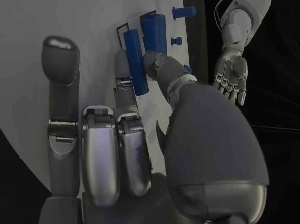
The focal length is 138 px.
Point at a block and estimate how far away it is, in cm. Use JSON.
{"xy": [155, 34], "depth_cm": 15.0}
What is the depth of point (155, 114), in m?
0.20
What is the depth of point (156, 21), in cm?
14.4
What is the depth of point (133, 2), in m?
0.16
